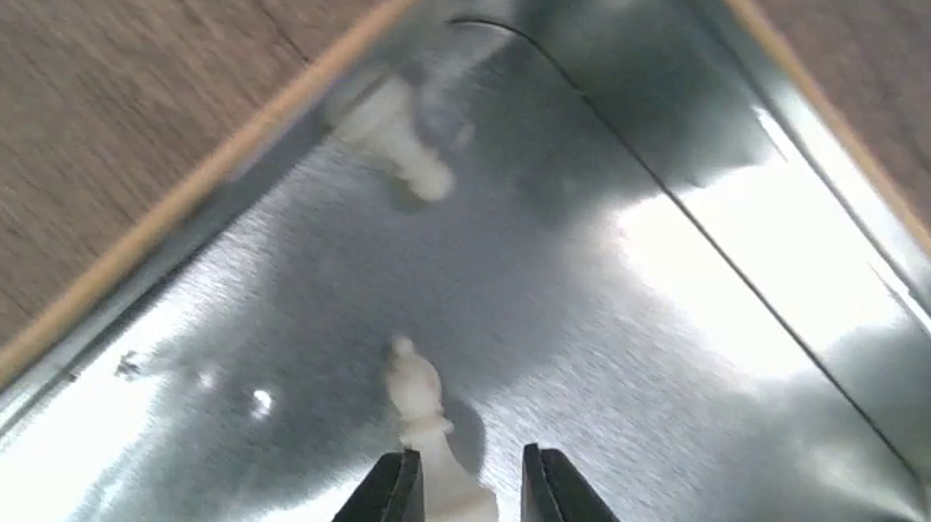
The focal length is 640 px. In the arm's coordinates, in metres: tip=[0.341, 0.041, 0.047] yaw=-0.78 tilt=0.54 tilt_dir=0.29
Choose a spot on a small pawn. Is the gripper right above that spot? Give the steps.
Small pawn: pixel (461, 511)
Going straight down, the gripper lands at: (426, 434)
Gap right in the image ≈ 0.007 m
Gap up in the image ≈ -0.017 m
Image right, in the arm's axes = (cos(yaw), sin(yaw)) = (cos(-0.78), sin(-0.78)) = (0.711, -0.703)
Image up, in the arm's axes = (-sin(yaw), cos(yaw)) = (0.703, 0.711)
Move = gap right · image right + gap up · image up = 0.007 · (0.711, -0.703) + (-0.017) · (0.703, 0.711) = (-0.007, -0.017) m
Target = tip + move = (0.341, 0.041) + (-0.007, -0.017) = (0.334, 0.024) m
Length of the move = √((-0.007)² + (-0.017)²) = 0.018 m
Lined up (within 0.02 m)? 0.018 < 0.02, so yes
